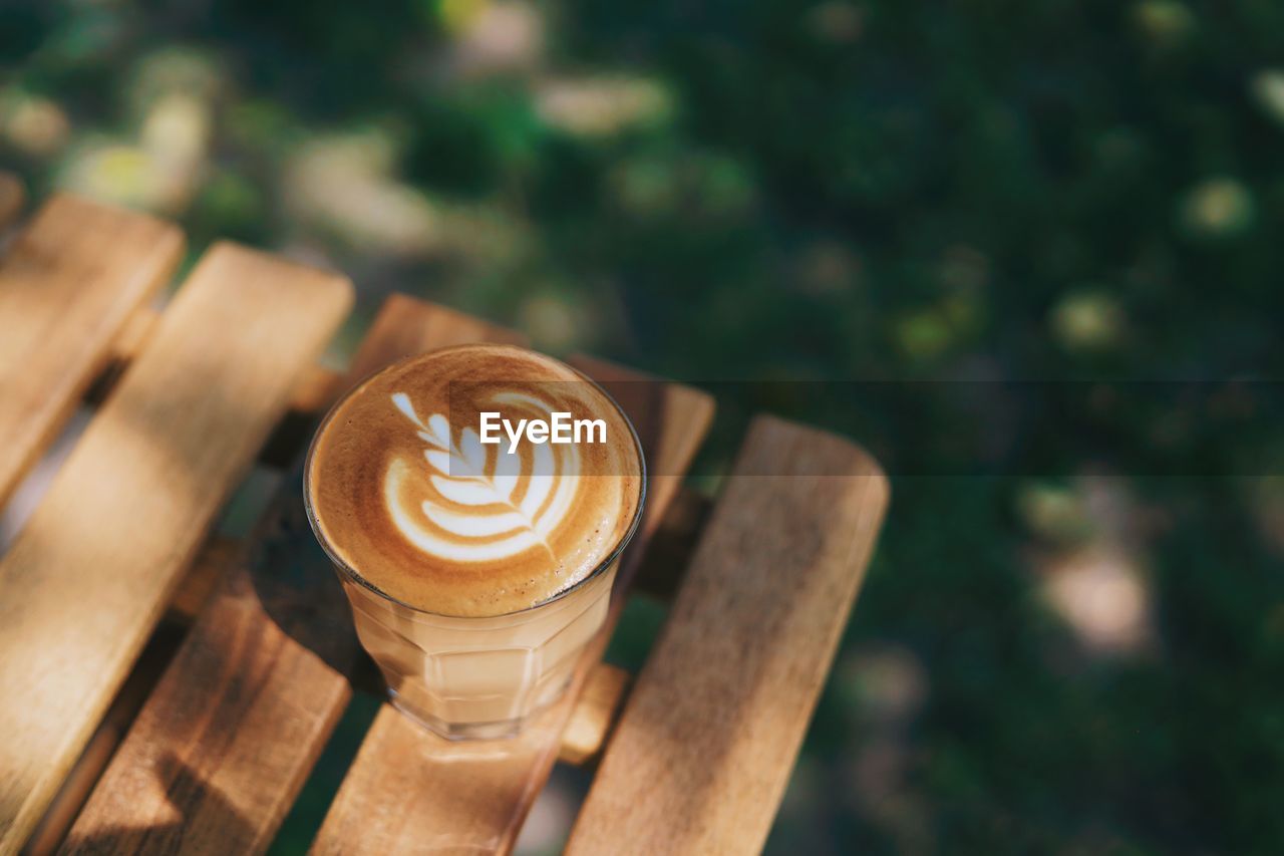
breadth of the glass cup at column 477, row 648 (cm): 10
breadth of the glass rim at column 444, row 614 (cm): 9
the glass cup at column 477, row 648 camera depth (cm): 45
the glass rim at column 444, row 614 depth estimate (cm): 43
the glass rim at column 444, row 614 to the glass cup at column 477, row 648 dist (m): 0.03
